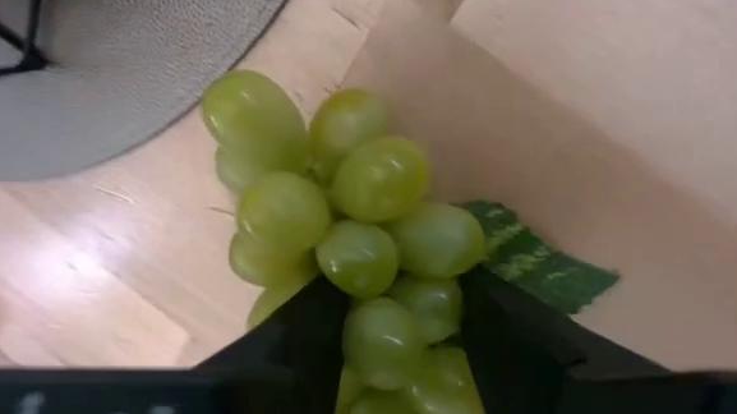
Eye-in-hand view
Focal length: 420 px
**Which lies at the greater depth: pixel <175, 205> or pixel <680, 150>?**
pixel <175, 205>

**Find which of pixel <104, 238> and pixel <729, 160> lies farther from the camera.**
pixel <104, 238>

**Is pixel <581, 336> more remote from the camera than pixel <337, 24>?**
no

**Determine whether pixel <604, 298> is located at a distance greater than 200 mm from the camera.**
no

**Measure pixel <175, 205> to pixel <337, 24>, straight line. [mm]**
82 mm

**Estimate the true distance between pixel <104, 238> and pixel <581, 336>. [mm]**
163 mm

